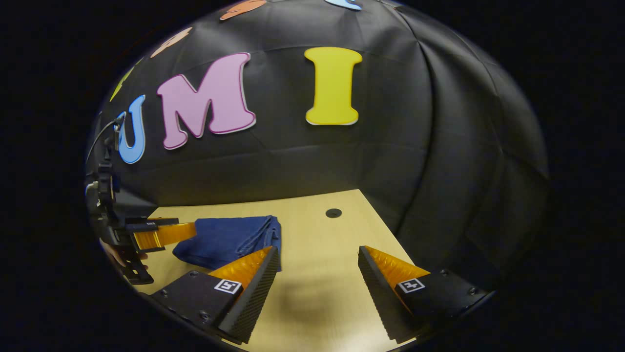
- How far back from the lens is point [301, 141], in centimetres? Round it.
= 47
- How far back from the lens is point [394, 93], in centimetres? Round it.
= 39
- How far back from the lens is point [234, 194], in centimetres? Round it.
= 56
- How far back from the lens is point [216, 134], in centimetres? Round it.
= 40
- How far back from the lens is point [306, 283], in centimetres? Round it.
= 28
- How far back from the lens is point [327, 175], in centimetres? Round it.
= 57
